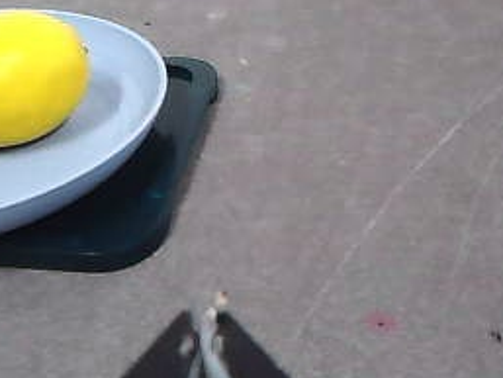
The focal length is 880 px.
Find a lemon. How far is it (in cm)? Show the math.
Pixel: (2, 79)
Edge pixels: (0, 12), (0, 145)
Apparent size = 145 - 12 = 133 px
True size ≈ 5.7 cm
Distance = focal length * true size / apparent size = 880 * 5.7 / 133 = 37.7 cm
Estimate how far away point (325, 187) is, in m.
0.365
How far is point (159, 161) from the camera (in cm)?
37.8
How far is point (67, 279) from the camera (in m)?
0.331
